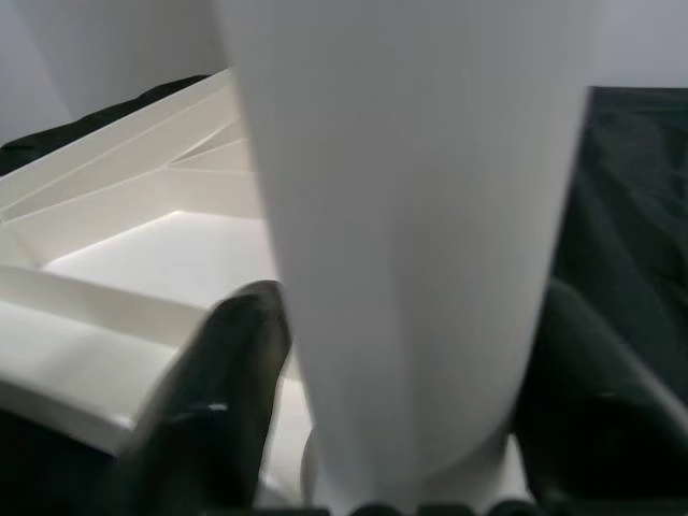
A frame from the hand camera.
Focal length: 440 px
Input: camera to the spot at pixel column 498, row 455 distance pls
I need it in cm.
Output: 7 cm
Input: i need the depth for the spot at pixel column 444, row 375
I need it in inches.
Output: 2 in
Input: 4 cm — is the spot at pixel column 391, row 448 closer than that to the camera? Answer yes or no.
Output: no
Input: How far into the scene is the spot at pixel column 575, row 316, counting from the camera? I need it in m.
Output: 0.06 m
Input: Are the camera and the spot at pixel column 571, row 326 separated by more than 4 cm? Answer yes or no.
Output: yes
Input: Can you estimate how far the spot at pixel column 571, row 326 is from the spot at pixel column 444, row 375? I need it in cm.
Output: 2 cm
